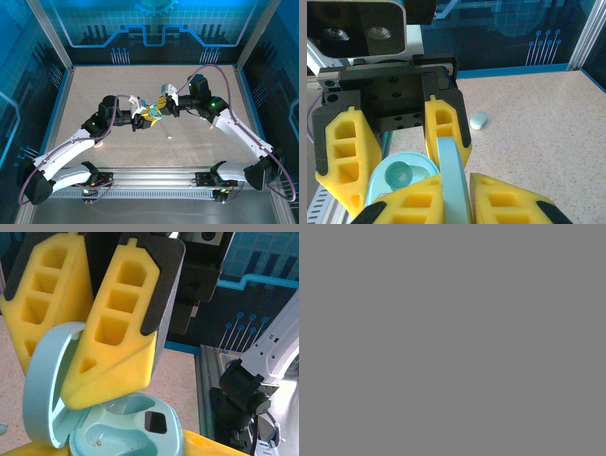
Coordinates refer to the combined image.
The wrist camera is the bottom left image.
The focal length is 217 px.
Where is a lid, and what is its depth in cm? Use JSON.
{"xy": [43, 389], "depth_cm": 5.6}
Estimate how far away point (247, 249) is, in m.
0.547
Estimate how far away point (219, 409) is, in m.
0.465
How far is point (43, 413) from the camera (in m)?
0.057
